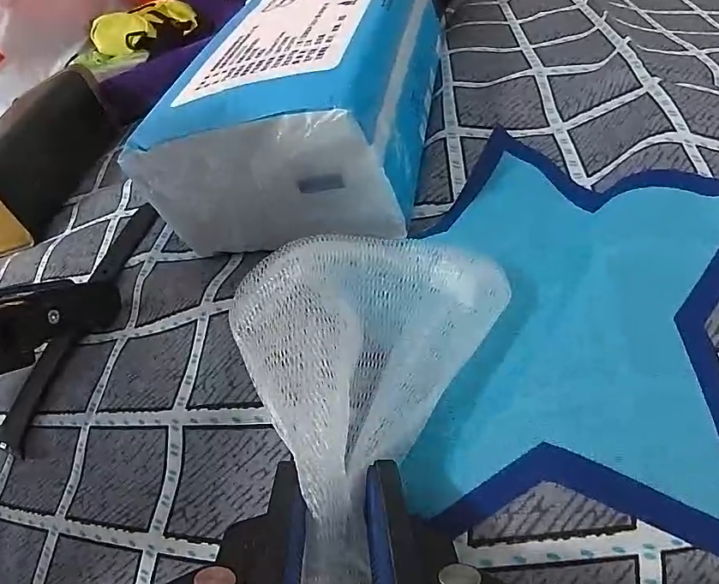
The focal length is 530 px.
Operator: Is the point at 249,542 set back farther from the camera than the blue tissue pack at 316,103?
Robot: Nope.
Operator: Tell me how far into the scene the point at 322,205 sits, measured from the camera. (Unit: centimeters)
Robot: Approx. 17 centimeters.
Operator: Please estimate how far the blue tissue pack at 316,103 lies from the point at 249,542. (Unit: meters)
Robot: Approx. 0.11 meters.
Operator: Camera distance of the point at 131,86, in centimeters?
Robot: Approx. 32 centimeters.
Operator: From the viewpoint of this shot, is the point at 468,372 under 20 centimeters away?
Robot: Yep.
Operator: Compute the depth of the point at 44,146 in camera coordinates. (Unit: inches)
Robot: Approx. 11 inches.
